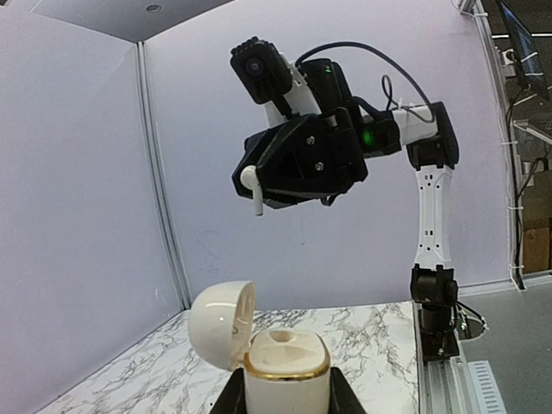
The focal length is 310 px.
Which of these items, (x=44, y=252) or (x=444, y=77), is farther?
(x=444, y=77)

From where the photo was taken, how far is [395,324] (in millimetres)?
621

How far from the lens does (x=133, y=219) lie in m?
0.881

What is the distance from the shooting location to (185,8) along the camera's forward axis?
2.100m

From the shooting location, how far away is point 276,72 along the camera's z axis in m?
0.238

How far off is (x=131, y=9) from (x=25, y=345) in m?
2.393

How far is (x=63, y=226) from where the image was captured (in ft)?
2.127

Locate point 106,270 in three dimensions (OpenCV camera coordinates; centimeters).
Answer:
(-45.8, 16.6, 75.1)

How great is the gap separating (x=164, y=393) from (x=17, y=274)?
407 mm

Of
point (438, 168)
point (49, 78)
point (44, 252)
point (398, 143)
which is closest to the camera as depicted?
point (398, 143)

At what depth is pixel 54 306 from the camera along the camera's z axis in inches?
22.87

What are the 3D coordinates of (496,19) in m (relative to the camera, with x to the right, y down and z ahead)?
(0.530, -0.464, 0.537)

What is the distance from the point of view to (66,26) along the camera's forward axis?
66.7 centimetres

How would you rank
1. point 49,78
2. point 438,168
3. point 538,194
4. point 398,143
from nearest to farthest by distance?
point 398,143
point 438,168
point 49,78
point 538,194

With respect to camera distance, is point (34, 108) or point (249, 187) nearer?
point (249, 187)

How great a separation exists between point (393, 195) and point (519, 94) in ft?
1.356

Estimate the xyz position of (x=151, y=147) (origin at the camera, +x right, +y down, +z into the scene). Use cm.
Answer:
(-41.6, -19.9, 97.8)

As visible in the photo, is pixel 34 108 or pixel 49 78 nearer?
pixel 34 108

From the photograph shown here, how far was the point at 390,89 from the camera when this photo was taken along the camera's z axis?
2.263 ft

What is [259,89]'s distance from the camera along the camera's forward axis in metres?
0.249

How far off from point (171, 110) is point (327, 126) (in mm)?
835

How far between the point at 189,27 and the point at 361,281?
937 millimetres

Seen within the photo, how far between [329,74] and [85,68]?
31.47 inches
